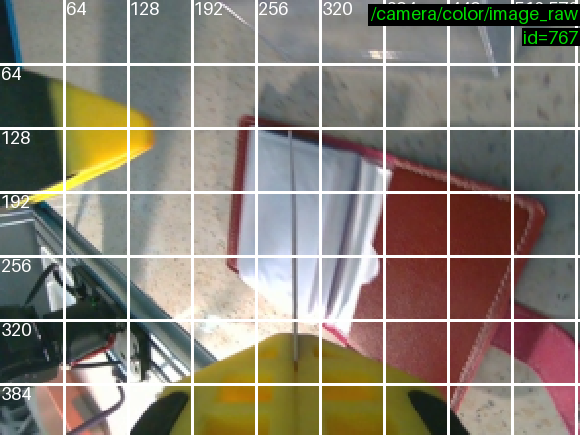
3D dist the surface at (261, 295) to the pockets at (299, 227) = 0.076 m
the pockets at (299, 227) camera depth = 0.186 m
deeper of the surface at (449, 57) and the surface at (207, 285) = the surface at (207, 285)
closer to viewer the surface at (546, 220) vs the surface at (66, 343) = the surface at (546, 220)
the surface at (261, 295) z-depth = 0.239 m
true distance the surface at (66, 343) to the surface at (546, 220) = 0.464 m
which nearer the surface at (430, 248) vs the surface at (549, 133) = the surface at (549, 133)
